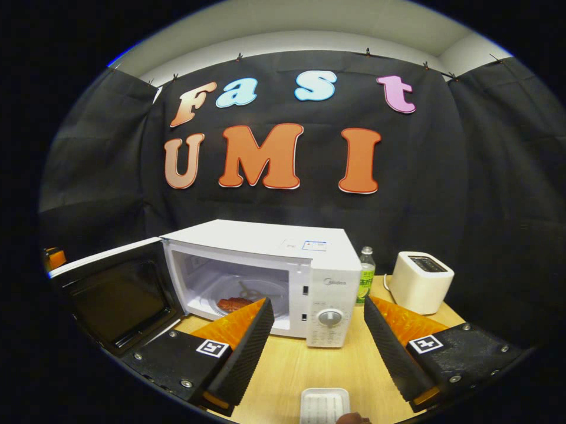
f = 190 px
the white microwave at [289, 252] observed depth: 313 mm
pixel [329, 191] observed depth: 768 mm
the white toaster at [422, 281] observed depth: 334 mm
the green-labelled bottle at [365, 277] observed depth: 450 mm
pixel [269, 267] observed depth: 312 mm
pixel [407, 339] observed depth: 62 mm
